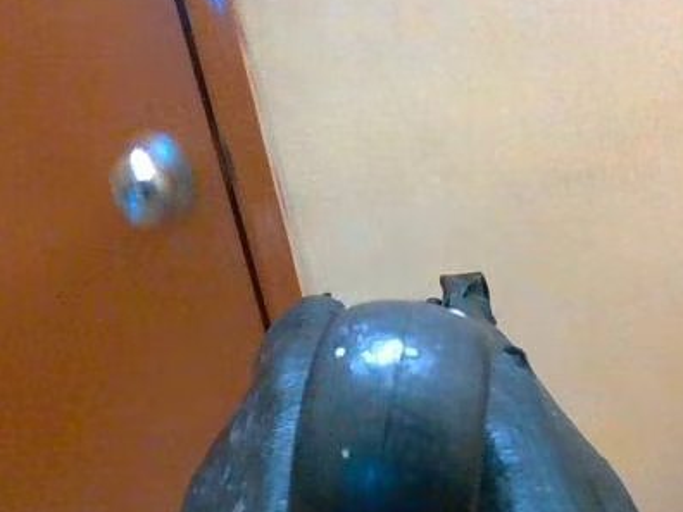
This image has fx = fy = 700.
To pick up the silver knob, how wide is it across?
About 64 mm across.
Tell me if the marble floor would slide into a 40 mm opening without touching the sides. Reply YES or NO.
The camera can't see the marble floor from here.
